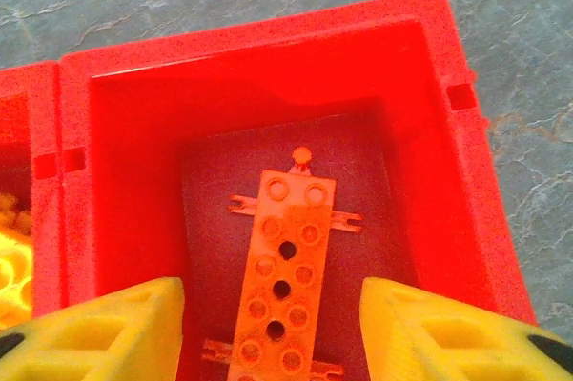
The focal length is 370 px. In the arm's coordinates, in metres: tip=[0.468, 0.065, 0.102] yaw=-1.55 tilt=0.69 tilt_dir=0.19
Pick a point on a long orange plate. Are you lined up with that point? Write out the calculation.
Long orange plate: pixel (282, 254)
Spot straight below the gripper: (291, 276)
Offset right in the picture ≈ -0.004 m
Offset up in the picture ≈ 0.008 m
Picture right, in the arm's axes = (cos(yaw), sin(yaw)) = (cos(-1.55), sin(-1.55)) = (0.021, -1.000)
Picture up, in the arm's axes = (-sin(yaw), cos(yaw)) = (1.000, 0.021)
Move = offset right · picture right + offset up · picture up = -0.004 · (0.021, -1.000) + 0.008 · (1.000, 0.021) = (0.008, 0.004) m
Goal = tip + move = (0.468, 0.065) + (0.008, 0.004) = (0.476, 0.069) m
Length of the move = √(0.008² + 0.004²) = 0.009 m
Lined up (within 0.02 m)? 0.009 < 0.02, so yes
